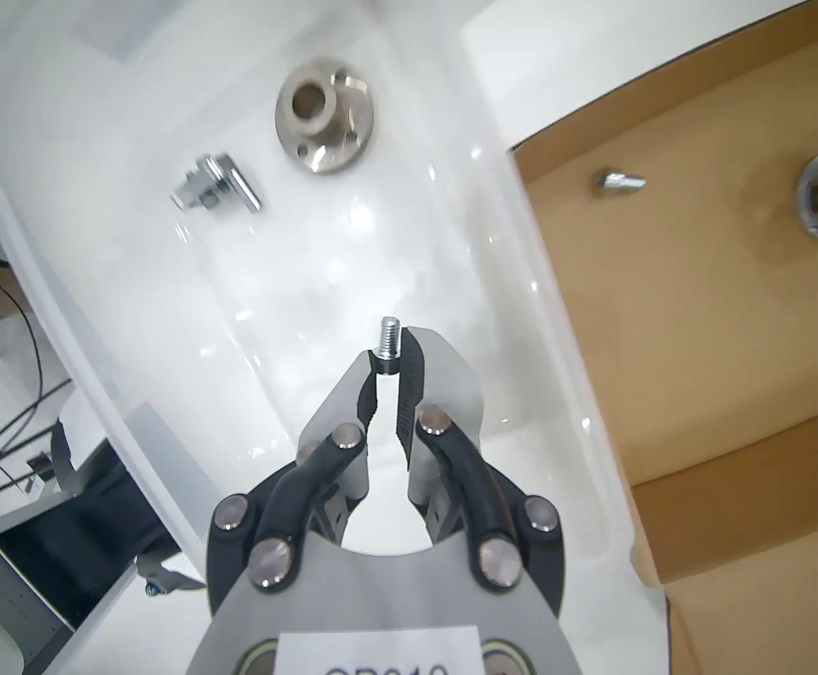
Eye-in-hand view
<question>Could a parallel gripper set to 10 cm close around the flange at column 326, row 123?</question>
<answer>Yes.</answer>
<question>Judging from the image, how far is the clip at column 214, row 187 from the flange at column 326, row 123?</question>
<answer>Roughly 83 mm.</answer>
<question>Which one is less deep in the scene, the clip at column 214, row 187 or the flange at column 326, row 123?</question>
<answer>The flange, by the look of it.</answer>
